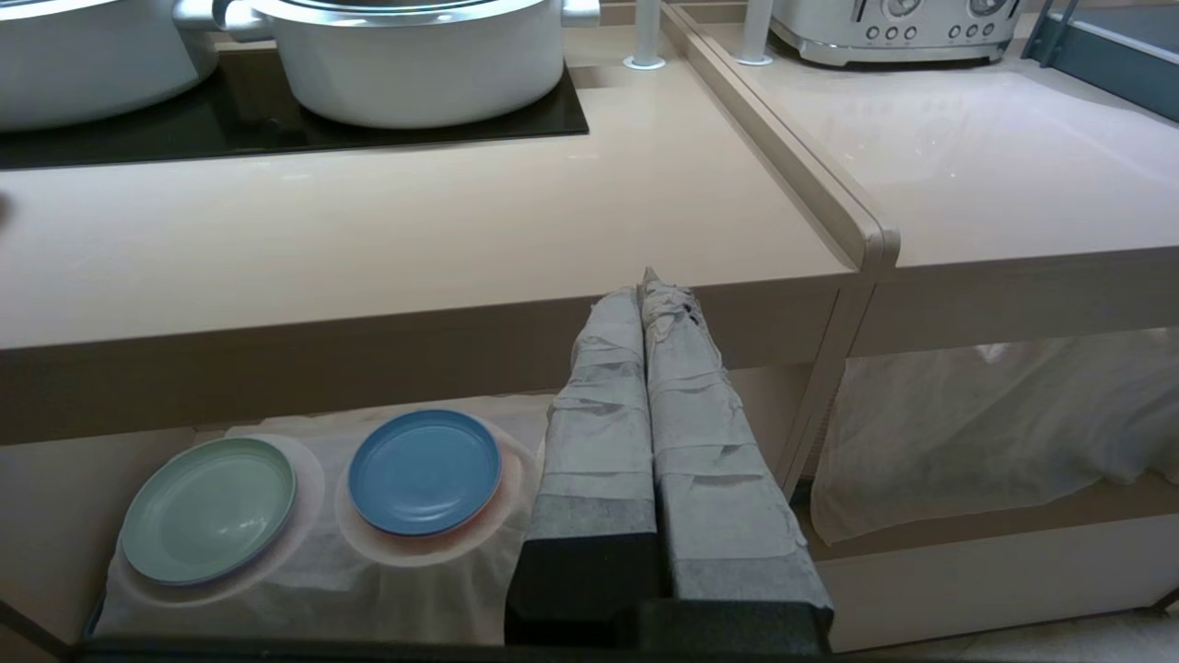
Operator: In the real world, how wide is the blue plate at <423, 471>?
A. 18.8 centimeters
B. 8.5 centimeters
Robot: A.
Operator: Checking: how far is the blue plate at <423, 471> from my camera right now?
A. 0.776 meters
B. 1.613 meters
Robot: A.
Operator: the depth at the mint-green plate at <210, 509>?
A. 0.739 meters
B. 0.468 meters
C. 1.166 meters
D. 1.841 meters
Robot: A.
